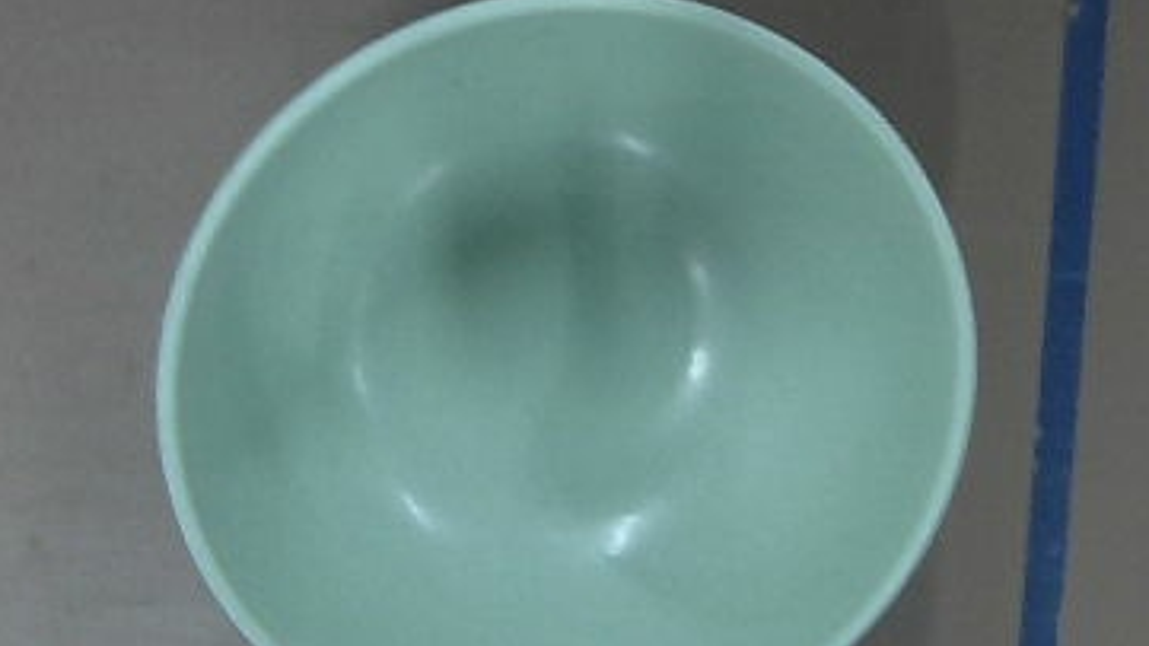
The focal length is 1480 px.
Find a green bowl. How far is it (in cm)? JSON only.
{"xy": [564, 342], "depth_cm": 30.4}
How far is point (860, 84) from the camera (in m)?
0.320
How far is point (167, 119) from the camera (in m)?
0.298
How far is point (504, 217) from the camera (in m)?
0.297
